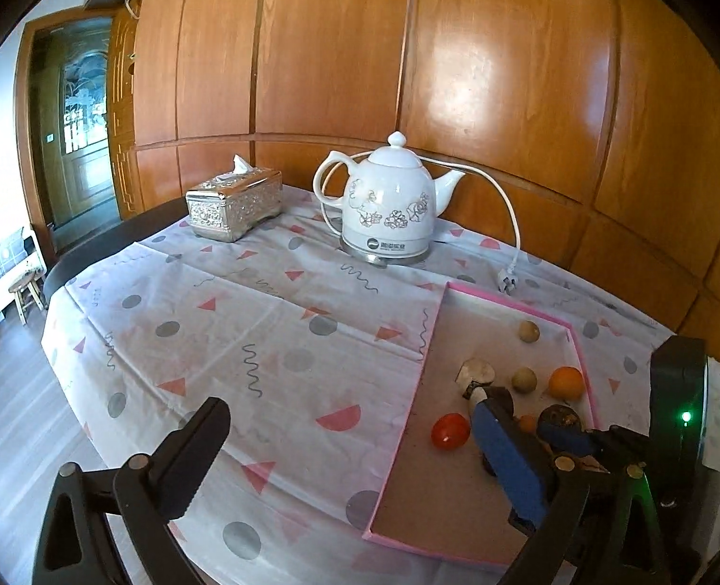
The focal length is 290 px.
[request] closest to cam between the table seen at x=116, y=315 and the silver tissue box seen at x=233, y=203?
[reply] The table is closer.
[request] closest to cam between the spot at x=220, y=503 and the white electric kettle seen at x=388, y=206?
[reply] The spot at x=220, y=503 is closer.
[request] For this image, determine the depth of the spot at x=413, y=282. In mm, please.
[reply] I'd say 397 millimetres.
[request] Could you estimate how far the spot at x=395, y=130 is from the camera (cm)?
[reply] Roughly 50.8 centimetres from the viewpoint.
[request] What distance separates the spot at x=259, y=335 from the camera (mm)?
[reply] Roughly 294 millimetres from the viewpoint.
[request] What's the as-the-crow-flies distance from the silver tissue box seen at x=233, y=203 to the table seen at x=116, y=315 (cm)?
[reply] I'd say 26.5 centimetres.
